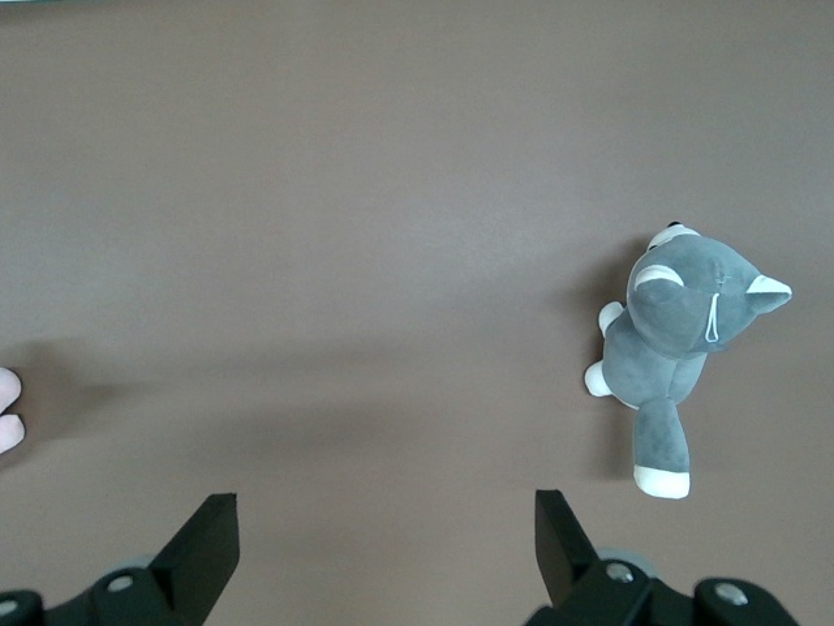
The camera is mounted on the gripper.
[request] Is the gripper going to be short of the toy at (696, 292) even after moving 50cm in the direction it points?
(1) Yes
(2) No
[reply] 2
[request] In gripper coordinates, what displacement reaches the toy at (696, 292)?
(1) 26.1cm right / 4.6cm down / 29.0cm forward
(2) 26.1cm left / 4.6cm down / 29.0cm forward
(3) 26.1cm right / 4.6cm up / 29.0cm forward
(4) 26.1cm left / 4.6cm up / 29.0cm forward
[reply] 3
